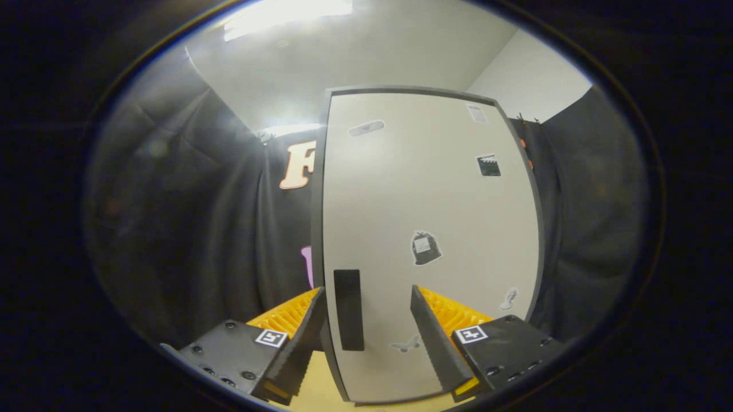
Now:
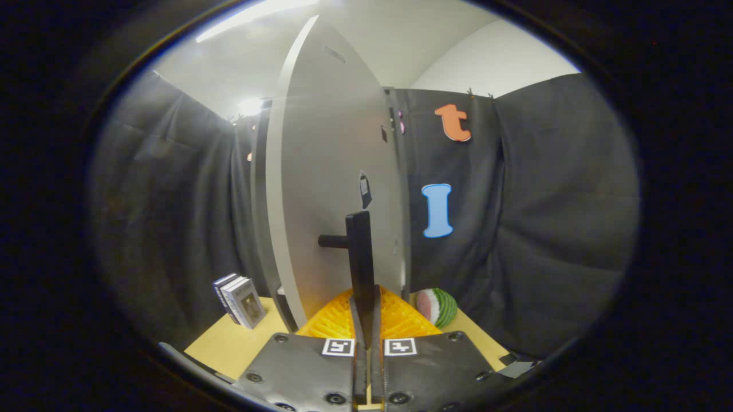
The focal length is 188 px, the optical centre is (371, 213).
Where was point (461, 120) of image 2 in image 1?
hidden
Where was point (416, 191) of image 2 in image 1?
hidden
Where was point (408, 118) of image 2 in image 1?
hidden
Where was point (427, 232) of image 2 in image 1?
hidden
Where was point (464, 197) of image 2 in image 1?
hidden
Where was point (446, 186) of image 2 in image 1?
hidden
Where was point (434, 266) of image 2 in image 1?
hidden
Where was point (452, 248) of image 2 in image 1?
hidden
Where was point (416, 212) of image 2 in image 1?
hidden
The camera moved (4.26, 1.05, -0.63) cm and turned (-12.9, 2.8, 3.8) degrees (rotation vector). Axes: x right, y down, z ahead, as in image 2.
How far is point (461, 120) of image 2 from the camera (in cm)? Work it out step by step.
Match in image 1: hidden, so can't triangulate
Estimated depth: about 75.4 cm
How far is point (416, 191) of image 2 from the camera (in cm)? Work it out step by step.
Match in image 1: hidden, so can't triangulate
Estimated depth: about 85.9 cm
